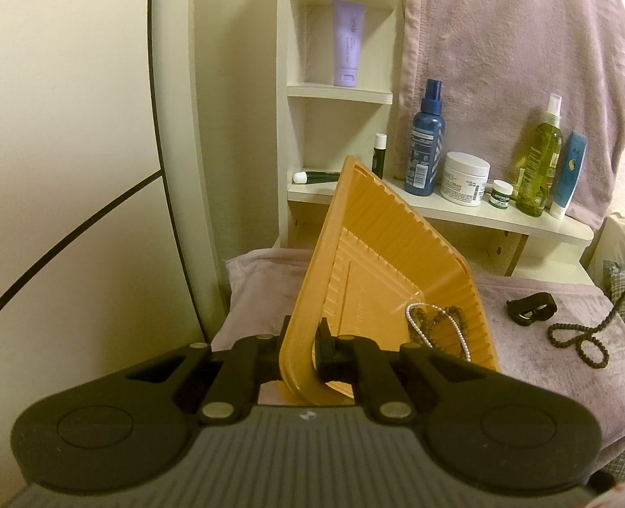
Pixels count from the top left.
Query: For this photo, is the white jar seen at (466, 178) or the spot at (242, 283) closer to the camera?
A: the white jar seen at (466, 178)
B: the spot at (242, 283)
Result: A: the white jar seen at (466, 178)
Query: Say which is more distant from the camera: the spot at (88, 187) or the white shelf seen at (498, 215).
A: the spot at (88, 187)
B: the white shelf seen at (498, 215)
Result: B: the white shelf seen at (498, 215)
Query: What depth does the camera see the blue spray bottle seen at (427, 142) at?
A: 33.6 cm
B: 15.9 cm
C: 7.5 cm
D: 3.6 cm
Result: A: 33.6 cm
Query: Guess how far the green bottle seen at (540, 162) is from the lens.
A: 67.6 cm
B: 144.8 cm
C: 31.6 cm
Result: C: 31.6 cm
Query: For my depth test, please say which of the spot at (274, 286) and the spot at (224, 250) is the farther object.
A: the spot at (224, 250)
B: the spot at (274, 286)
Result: A: the spot at (224, 250)
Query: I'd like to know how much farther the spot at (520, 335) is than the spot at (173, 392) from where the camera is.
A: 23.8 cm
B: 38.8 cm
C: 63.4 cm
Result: A: 23.8 cm
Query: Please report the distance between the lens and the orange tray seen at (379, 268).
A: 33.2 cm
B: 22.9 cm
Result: A: 33.2 cm
